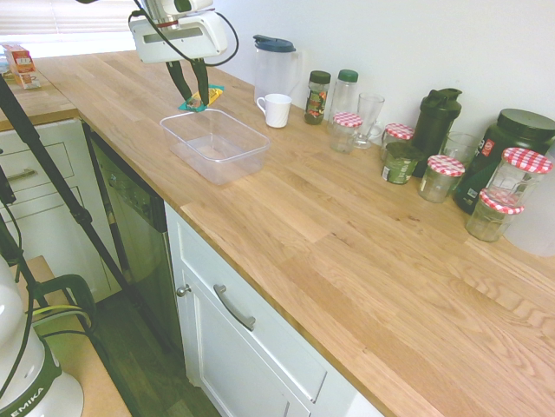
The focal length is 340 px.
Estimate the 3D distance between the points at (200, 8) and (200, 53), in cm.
7.9
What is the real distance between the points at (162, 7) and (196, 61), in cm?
10.6
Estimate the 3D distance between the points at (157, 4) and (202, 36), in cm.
8.8
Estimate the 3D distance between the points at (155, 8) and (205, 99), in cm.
18.6
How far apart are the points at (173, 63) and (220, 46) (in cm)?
12.3
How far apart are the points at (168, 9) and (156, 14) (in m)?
0.03
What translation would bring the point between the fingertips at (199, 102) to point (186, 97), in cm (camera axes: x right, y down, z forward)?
-2.4, -0.8, -1.1
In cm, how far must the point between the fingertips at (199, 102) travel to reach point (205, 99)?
2.8
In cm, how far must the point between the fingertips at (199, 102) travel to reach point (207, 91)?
3.6
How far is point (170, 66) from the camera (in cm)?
70.2
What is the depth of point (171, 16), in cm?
60.6
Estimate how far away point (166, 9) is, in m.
0.60
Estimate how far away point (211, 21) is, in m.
0.61
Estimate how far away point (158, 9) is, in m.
0.60
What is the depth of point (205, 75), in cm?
70.4
